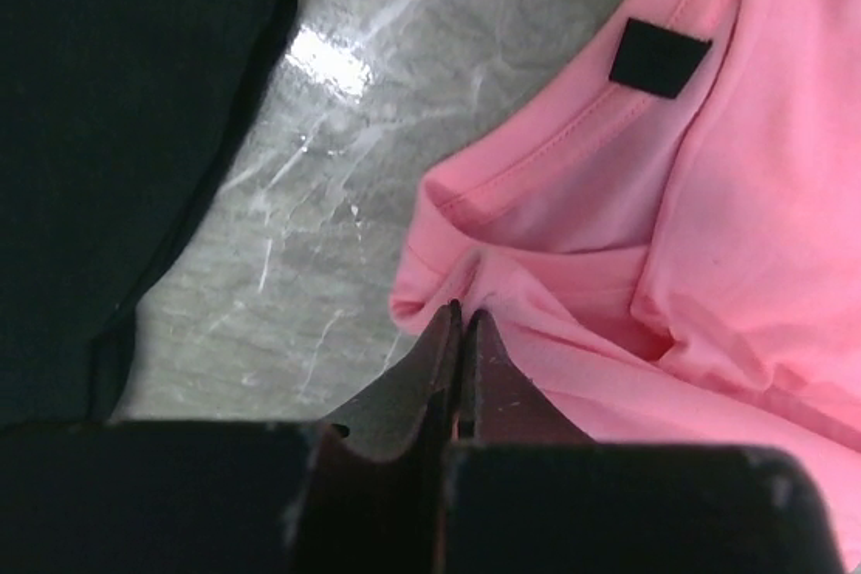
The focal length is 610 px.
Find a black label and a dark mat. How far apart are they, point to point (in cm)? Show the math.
Black label: at (657, 54), depth ≈ 15.4 cm
Dark mat: at (110, 107), depth ≈ 13.5 cm
Gap in the image plane ≈ 12.9 cm
Depth gap = 15.4 - 13.5 = 1.9 cm
Distance = √(gap in the image plane² + depth gap²) = √(12.9² + 1.9²) = 13.0 cm
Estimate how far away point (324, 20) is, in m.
0.148
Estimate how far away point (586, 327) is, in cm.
19.5
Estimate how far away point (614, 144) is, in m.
0.167
